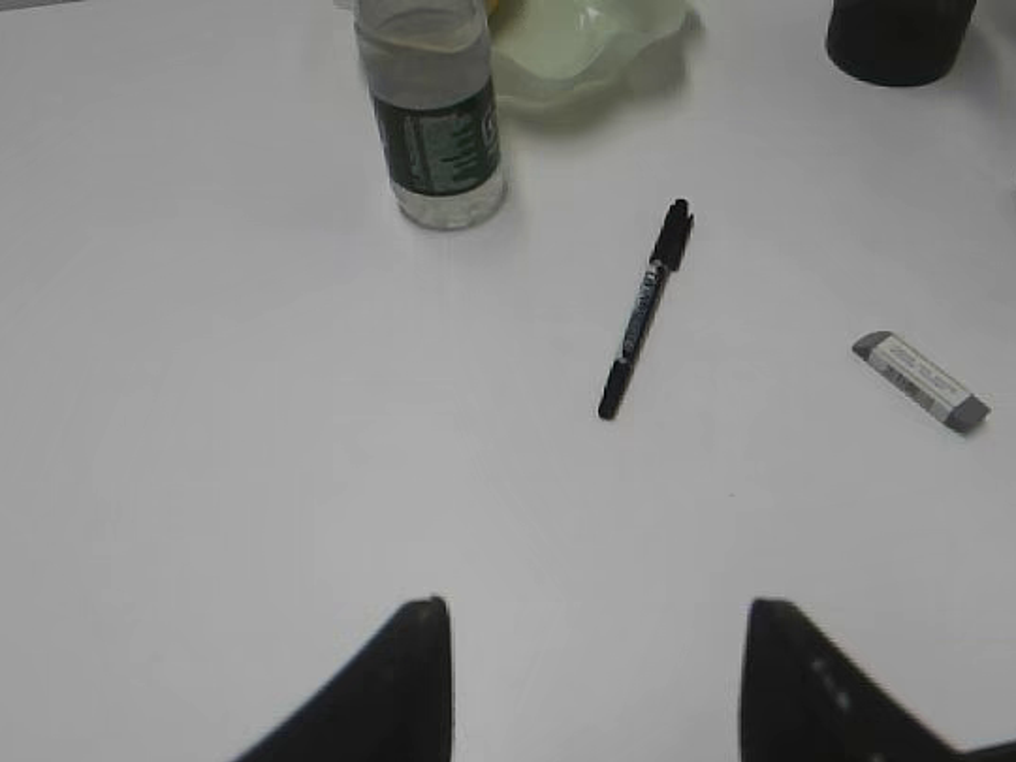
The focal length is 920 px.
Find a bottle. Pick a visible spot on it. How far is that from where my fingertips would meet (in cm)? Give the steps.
Where the fingertips would meet: at (591, 662), depth ≈ 12.0 cm
Bottle: at (426, 47), depth ≈ 40.5 cm
Forward = object depth - fingertip depth = 40.5 - 12.0 = 28.5 cm
Right of the fingertips ≈ -6.7 cm
Down from the fingertips ≈ -19.3 cm
Straight-line distance = √(forward² + right² + down²) = √(28.5² + (-6.7)² + (-19.3)²) = 35.1 cm
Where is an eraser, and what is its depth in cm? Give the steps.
Location: (905, 367)
Opposite edges: (866, 336), (977, 424)
Size in pixels = √((977 - 866)² + (424 - 336)²) = 142 px
Actual size ≈ 6.3 cm
Distance from the camera = focal length × actual size / size in pixels = 920 × 6.3 / 142 = 40.8 cm
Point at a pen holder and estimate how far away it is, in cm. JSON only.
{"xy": [889, 42], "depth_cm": 53.0}
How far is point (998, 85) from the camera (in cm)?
54.9
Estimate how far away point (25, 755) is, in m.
0.338
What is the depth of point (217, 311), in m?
0.460
